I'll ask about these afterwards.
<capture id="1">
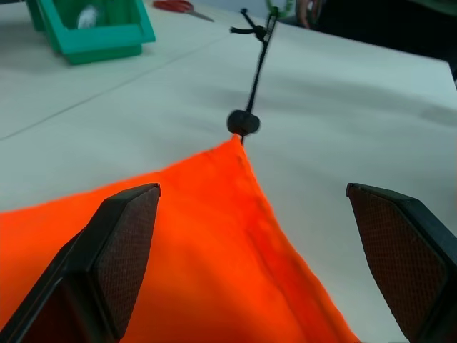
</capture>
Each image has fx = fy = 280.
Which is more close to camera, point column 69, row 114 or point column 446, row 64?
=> Point column 69, row 114 is the nearer one.
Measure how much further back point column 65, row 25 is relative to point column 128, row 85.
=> Around 5.0 cm deeper.
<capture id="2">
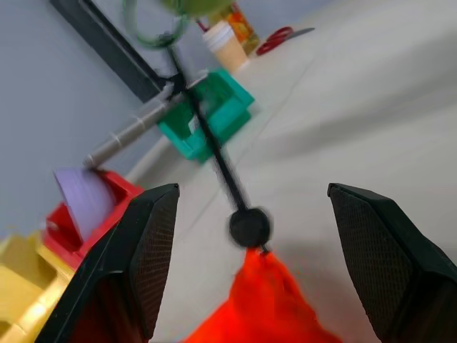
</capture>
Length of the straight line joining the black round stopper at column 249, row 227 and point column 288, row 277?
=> About 5.9 cm apart.
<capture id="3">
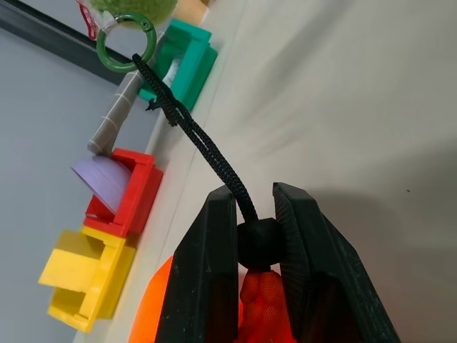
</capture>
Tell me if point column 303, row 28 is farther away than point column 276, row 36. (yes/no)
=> No
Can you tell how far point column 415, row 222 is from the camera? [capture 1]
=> That's 6.8 cm.
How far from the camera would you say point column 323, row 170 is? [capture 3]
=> It's 13.3 cm away.
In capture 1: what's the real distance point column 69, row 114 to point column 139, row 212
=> Best guess: 23.5 cm.
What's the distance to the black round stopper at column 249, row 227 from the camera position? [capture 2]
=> It's roughly 9.7 cm from the lens.
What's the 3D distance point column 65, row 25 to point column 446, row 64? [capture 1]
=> They're about 70.0 cm apart.
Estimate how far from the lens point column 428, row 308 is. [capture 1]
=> Estimated at 6.2 cm.
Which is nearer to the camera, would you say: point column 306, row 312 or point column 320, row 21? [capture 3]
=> Point column 306, row 312 sits closer.
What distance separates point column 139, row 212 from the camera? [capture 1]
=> Roughly 8.2 cm from the viewpoint.
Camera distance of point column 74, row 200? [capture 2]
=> Its depth is about 34.6 cm.
